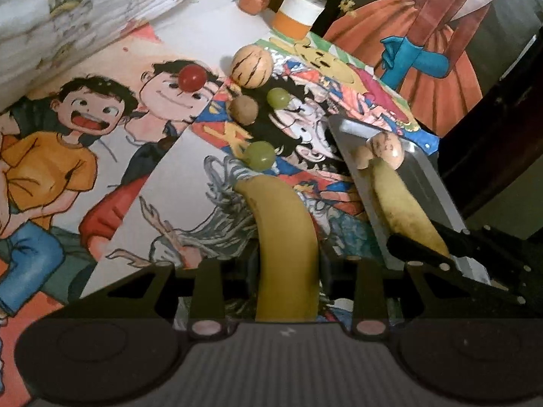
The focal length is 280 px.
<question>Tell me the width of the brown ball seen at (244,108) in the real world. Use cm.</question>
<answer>~3.2cm</answer>
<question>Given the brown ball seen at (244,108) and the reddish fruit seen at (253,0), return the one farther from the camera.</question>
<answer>The reddish fruit</answer>
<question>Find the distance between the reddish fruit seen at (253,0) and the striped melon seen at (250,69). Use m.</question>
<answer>~0.330m</answer>
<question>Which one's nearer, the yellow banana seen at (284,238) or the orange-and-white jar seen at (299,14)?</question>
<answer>The yellow banana</answer>
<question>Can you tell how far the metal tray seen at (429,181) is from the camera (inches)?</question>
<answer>~15.9in</answer>
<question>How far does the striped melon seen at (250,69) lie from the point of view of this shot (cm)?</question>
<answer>~30.1cm</answer>
